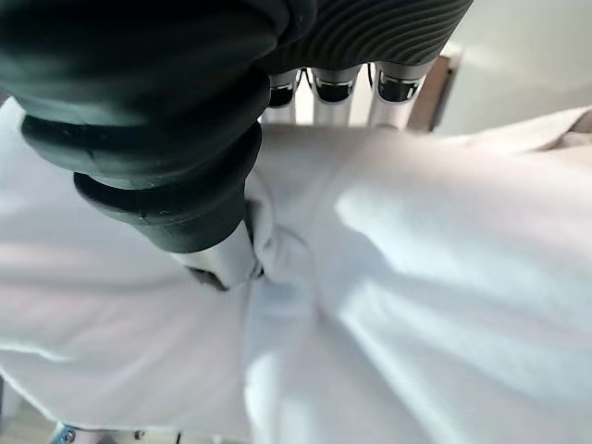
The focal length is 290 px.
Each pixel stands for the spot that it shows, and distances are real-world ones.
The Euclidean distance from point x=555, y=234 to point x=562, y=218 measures 0.8 cm.
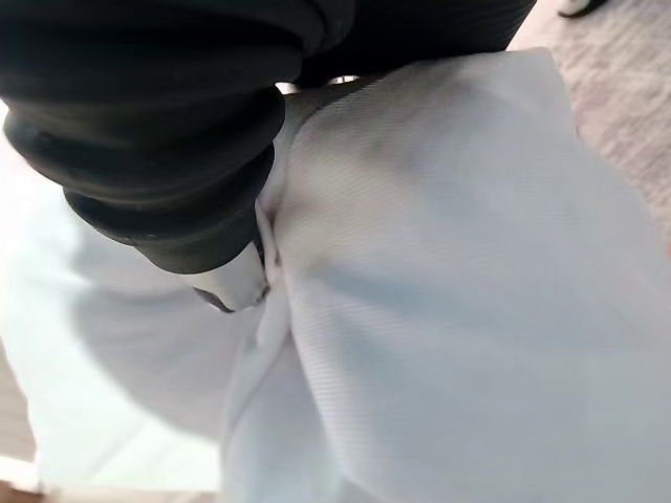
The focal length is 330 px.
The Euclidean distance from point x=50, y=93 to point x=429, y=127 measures 8.1 cm.
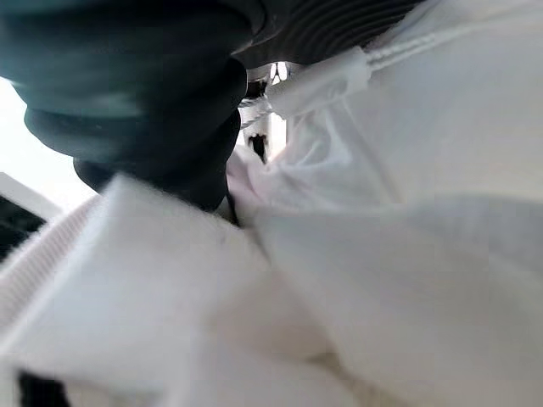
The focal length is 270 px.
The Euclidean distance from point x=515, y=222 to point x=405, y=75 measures 6.1 cm.
